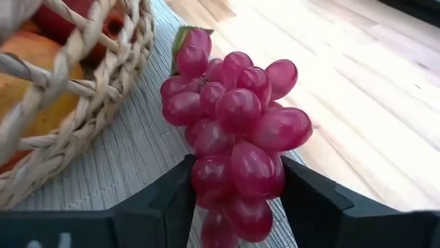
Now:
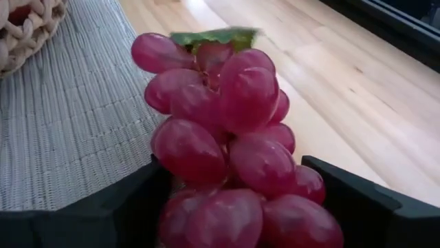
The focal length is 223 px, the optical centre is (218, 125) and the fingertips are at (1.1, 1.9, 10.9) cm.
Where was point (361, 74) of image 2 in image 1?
[426, 70]
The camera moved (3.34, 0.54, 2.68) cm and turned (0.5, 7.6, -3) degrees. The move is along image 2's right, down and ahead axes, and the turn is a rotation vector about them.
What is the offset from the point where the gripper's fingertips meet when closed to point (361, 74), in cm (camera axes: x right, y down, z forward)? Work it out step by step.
Same point in image 1: (426, 70)
Lens distortion: small
Corrected for the turn = (426, 70) rotated by (-0.5, -7.6, 3) degrees = (378, 87)
Disparity in x = 378 - 361 = 17 px
Pixels from centre = 378 - 218 = 160 px
Depth = (focal length * move right - pixels from centre * move ahead) / disparity = (223 * 3.34 - 160 * 2.68) / 17 = (744.82 - 428.8) / 17 = 316.02 / 17 = 18.6 cm
Right of the camera ≈ 12.1 cm
Down from the camera ≈ -4.3 cm
From the fingertips = (right, down, depth) - fingertips = (12.1, -4.3, 18.6) - (1.1, 1.9, 10.9) = (11.0, -6.2, 7.7) cm
Between the fingers? no
